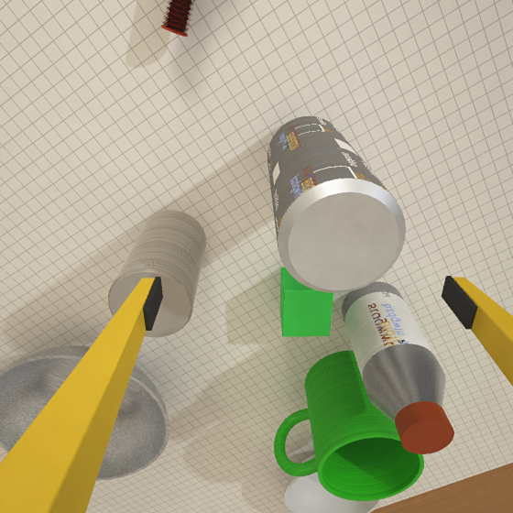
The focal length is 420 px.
> I need to point straight at the bottle. How much left/right, how much up/down?
Approximately 2.9 inches to the right and 4.1 inches down.
> Give me the depth of the bowl located at (132,424).
It's about 15.7 inches away.
> If the end effector wanted to touch the mug, how should it shift along each of its own axes?
To get to the mug: 1.9 inches to the right, 7.0 inches down and 3.8 inches forward.
> What depth does the camera see the block at?
Looks like 12.2 inches.
